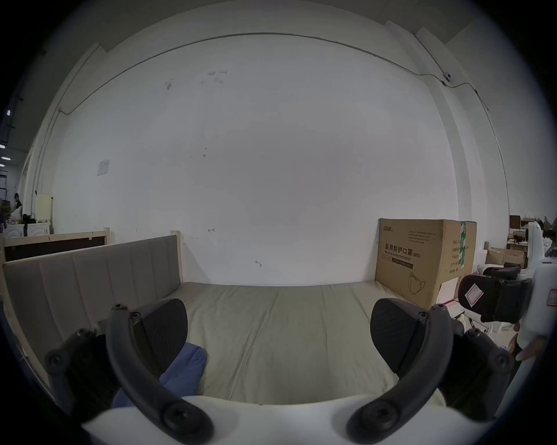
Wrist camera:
How far away does the spot at column 250, row 254 sit from the point where this was shot? A rough figure will do. Reply in plain English.
Somewhere near 111 cm.
I need to know: is the spot at column 388, row 162 over 49 cm from the camera? Write 1 for yes and 0 for no.
1
camera to the spot at column 300, row 295 distance pls
A rough figure will do. Reply in plain English.
96 cm or so.
Using depth, how far is the spot at column 296, row 277 from the spot at column 388, row 162? A rough figure will do. Reply in plain English.
approx 120 cm
Give the depth of the spot at column 296, row 277 relative to the camera. A rough figure will do. Reply in plain English.
About 112 cm from the camera.
From where this photo was taken, how far away is the spot at column 208, row 181? A rough figure will do. Reply in plain English.
About 108 cm.
What is the depth value of the spot at column 367, row 181? A rough figure will do. Reply in plain English.
It's roughly 113 cm from the lens.
